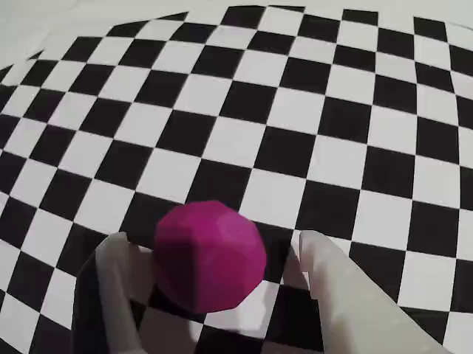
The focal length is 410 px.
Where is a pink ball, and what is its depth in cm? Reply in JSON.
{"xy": [209, 254], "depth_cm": 10.2}
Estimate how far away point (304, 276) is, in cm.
12.8
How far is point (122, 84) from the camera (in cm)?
17.4
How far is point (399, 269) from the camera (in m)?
0.127
